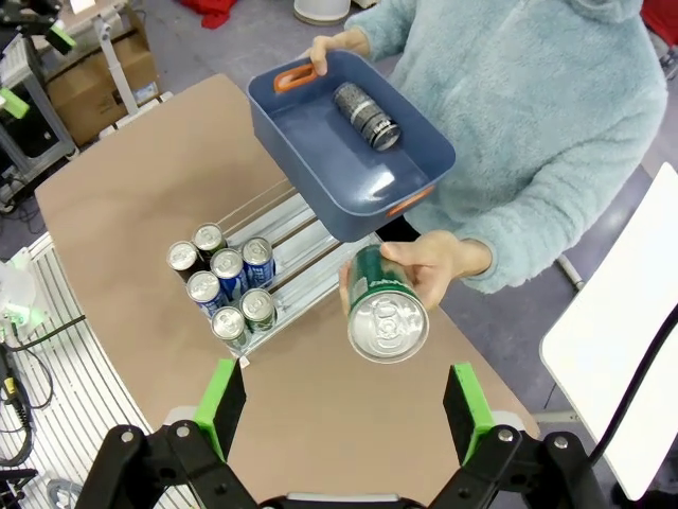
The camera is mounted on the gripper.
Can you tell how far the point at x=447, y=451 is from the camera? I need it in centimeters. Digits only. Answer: 66.3
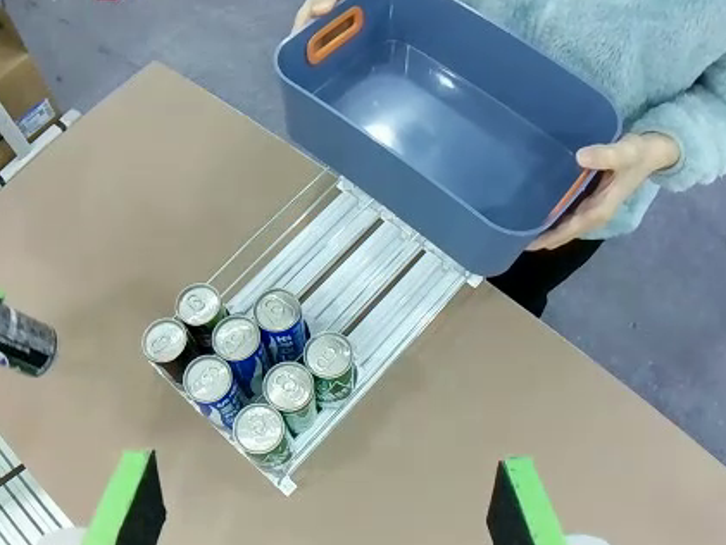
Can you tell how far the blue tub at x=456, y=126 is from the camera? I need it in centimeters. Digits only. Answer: 66.5
